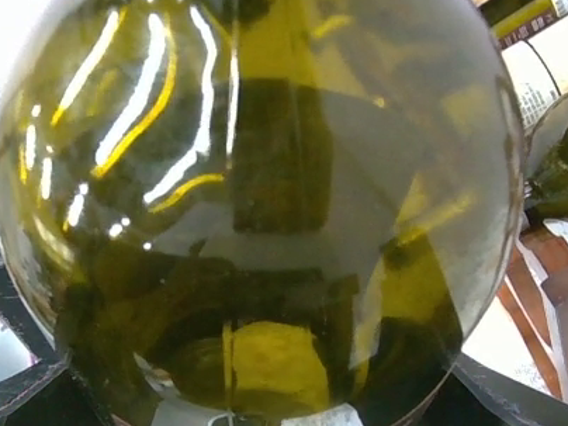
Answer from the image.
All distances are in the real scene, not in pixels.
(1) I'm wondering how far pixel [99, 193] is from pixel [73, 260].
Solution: roughly 10 millimeters
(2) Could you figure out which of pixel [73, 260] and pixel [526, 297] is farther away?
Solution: pixel [526, 297]
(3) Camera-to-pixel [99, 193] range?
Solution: roughly 65 millimeters
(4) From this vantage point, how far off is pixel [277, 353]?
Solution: roughly 70 millimeters
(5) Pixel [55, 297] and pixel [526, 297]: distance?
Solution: roughly 379 millimeters
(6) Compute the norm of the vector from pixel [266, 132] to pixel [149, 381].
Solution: roughly 38 millimeters
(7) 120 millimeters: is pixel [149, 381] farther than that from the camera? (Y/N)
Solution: N
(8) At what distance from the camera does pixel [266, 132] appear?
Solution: roughly 61 millimeters
